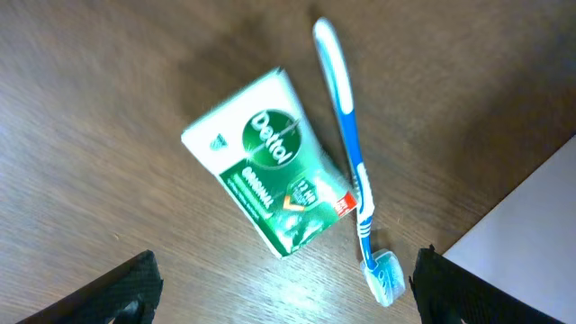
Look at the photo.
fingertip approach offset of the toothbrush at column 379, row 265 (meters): 0.08
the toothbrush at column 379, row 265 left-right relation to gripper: right
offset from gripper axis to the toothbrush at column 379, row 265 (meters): right 0.06, down 0.08
